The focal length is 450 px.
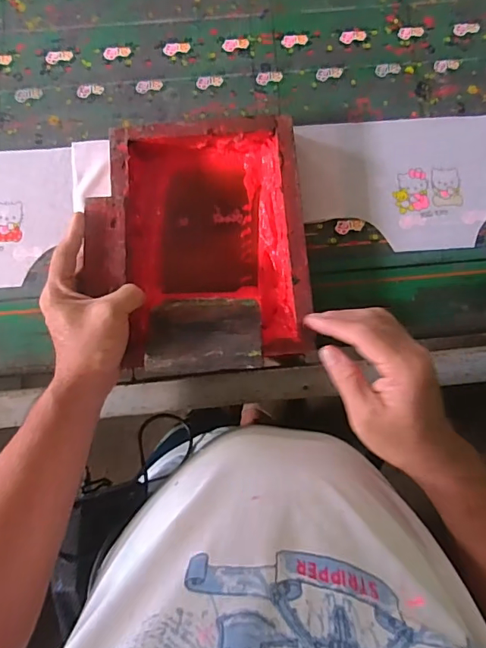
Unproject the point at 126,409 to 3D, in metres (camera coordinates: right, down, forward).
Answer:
(-0.129, 0.090, 0.527)

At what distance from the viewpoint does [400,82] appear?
53.8 cm

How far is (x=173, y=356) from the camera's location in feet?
1.468

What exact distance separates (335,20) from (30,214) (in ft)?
1.509

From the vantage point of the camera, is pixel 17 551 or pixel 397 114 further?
pixel 397 114

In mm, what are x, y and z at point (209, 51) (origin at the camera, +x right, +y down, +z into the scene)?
(-43, -351, 539)

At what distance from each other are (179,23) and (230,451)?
51.7 centimetres

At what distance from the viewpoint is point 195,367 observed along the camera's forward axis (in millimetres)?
448

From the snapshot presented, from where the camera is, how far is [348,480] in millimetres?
399

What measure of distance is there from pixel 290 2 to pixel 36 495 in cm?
62.2

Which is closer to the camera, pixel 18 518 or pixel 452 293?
pixel 18 518

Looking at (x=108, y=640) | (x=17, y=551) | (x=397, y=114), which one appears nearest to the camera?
(x=108, y=640)

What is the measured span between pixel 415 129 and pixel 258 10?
25.8 centimetres

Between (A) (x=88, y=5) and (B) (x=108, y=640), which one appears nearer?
(B) (x=108, y=640)

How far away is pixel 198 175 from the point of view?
530 mm

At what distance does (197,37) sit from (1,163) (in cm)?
29.2

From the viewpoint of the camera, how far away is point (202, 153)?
527mm

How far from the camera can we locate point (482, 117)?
534 mm

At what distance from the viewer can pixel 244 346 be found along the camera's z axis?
44.8cm

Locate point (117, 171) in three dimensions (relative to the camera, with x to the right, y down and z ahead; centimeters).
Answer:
(-14.1, -17.2, 49.0)

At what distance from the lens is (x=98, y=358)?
429 mm

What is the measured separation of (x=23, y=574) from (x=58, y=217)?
35.4cm

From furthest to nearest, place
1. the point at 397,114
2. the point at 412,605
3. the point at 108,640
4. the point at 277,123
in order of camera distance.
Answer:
the point at 397,114 → the point at 277,123 → the point at 412,605 → the point at 108,640
